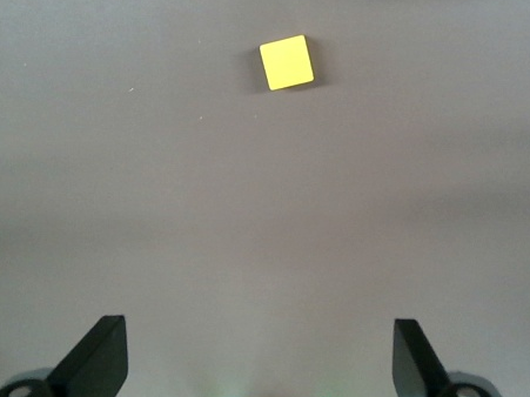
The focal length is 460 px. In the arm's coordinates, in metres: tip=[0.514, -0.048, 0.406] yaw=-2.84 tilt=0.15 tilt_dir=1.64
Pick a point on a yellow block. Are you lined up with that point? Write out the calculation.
Yellow block: at (287, 64)
Going straight down, the gripper lands at: (293, 128)
Gap right in the image ≈ -0.004 m
Gap up in the image ≈ 0.080 m
Image right, in the arm's axes = (cos(yaw), sin(yaw)) = (cos(-2.84), sin(-2.84)) = (-0.955, -0.297)
Image up, in the arm's axes = (-sin(yaw), cos(yaw)) = (0.297, -0.955)
Move = gap right × image right + gap up × image up = -0.004 × (-0.955, -0.297) + 0.080 × (0.297, -0.955) = (0.028, -0.075) m
New position = tip + move = (0.514, -0.048) + (0.028, -0.075) = (0.542, -0.123) m
Length of the move = √(0.028² + (-0.075)²) = 0.080 m
Lined up (within 0.02 m)? 0.080 ≥ 0.02, so no
